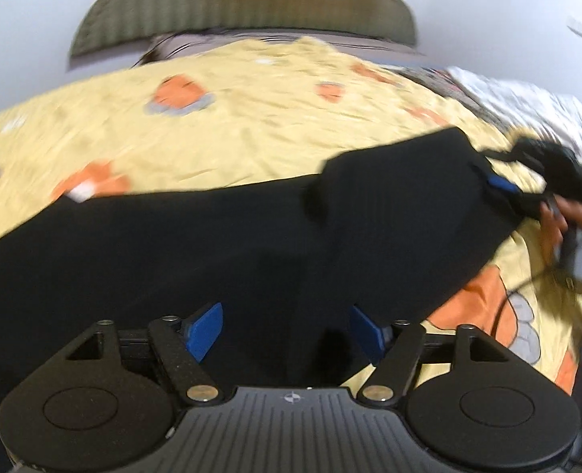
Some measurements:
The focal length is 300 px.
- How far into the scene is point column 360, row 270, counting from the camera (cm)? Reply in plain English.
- Along the camera's viewing axis, point column 360, row 270 is 20.0 cm out.
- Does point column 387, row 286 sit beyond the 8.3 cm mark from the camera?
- Yes
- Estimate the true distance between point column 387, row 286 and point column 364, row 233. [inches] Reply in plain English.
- The vector from point column 387, row 286 to point column 364, row 233 has a length of 1.8 in.
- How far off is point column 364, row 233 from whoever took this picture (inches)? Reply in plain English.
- The estimated depth of point column 364, row 233 from the camera is 8.7 in.
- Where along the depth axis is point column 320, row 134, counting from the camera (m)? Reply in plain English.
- The z-distance from the camera to point column 320, row 134 is 0.345 m.
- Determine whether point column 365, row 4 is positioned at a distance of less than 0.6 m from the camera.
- No
